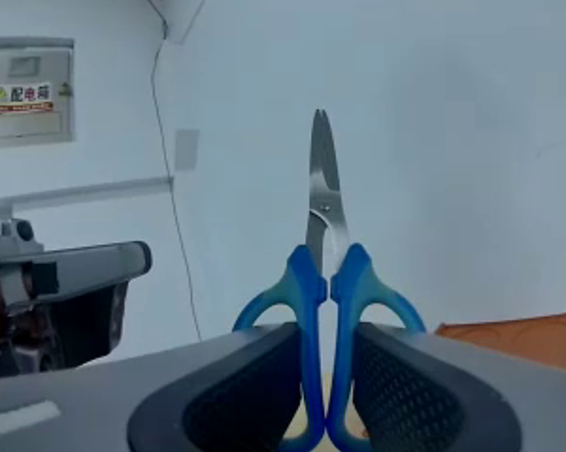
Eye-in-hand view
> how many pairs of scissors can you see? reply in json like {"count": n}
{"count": 1}
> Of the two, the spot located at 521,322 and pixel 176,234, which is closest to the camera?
spot located at 521,322
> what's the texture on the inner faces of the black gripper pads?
small raised grid-like bumps
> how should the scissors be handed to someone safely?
blades closed, handles towards them
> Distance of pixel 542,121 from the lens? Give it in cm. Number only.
31.7
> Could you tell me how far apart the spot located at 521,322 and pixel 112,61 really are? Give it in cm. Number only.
176.2
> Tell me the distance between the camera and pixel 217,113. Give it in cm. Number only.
106.2
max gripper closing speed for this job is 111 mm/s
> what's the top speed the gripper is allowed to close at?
111 mm/s
